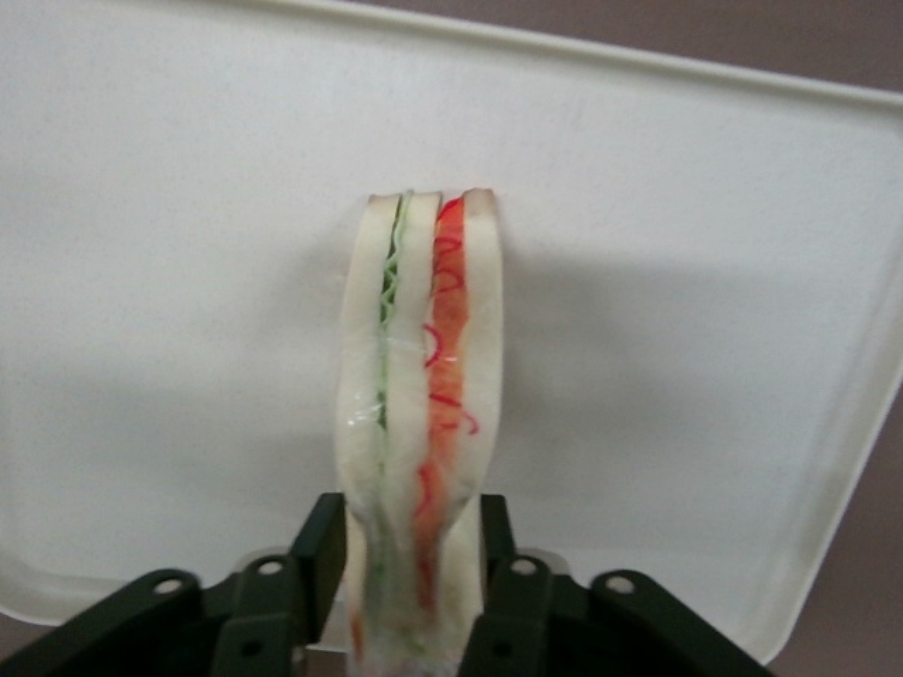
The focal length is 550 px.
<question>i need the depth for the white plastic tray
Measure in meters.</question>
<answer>Approximately 0.212 m.</answer>
